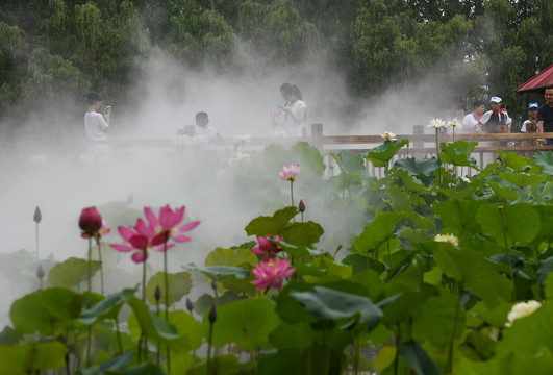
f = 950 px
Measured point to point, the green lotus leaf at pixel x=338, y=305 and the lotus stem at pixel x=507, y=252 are 3 feet apart.
